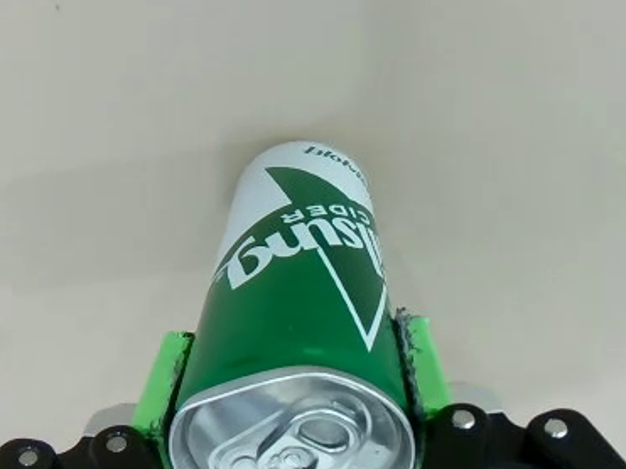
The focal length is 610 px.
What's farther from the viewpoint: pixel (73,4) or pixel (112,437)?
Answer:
pixel (73,4)
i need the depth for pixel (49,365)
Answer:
28.7 cm
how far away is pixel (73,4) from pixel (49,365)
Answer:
18.0 cm
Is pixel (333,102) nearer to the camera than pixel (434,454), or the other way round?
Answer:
pixel (434,454)
